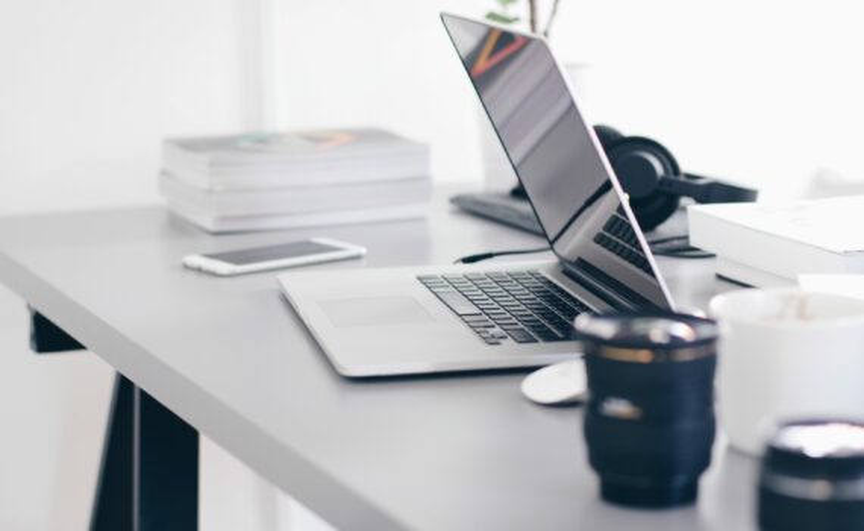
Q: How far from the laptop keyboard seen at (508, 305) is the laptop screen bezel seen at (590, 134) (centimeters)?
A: 20.5 cm
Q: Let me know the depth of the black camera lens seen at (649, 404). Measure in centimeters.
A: 122.1 cm
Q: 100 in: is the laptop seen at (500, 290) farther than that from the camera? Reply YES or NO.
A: NO
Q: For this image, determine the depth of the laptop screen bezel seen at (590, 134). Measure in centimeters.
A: 149.6 cm
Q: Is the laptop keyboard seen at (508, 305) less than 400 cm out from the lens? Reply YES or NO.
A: YES
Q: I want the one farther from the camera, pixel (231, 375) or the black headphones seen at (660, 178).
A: the black headphones seen at (660, 178)
